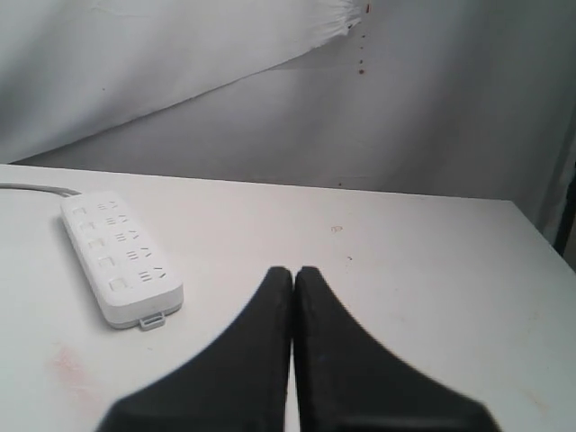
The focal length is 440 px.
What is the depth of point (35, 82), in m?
0.91
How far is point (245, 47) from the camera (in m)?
0.88
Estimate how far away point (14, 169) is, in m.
0.71
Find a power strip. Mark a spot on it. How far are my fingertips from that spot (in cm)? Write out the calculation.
Where the fingertips would meet: pixel (293, 322), depth ~ 12.0 cm
Power strip: pixel (137, 288), depth ~ 40.9 cm
Ahead = object depth - fingertip depth = 40.9 - 12.0 = 28.9 cm
Right of the fingertips ~ -14.0 cm
Down from the fingertips ~ 5.0 cm
Distance = sqrt(ahead**2 + right**2 + down**2) = sqrt(28.9**2 + (-14.0)**2 + 5.0**2) = 32.5 cm
